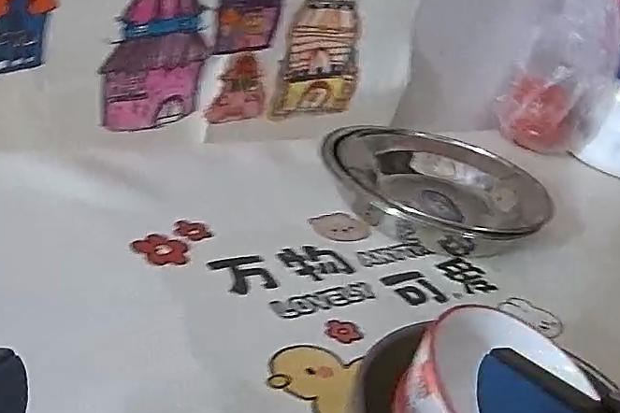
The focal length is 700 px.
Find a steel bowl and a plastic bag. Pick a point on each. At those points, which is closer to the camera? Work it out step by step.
Steel bowl: pixel (449, 194), depth ~ 50.7 cm
Plastic bag: pixel (558, 93), depth ~ 63.1 cm
Compare the depths: 50.7 < 63.1
Closer to the camera: steel bowl
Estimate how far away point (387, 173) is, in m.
0.512
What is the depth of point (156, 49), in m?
0.468
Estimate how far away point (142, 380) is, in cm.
28.4
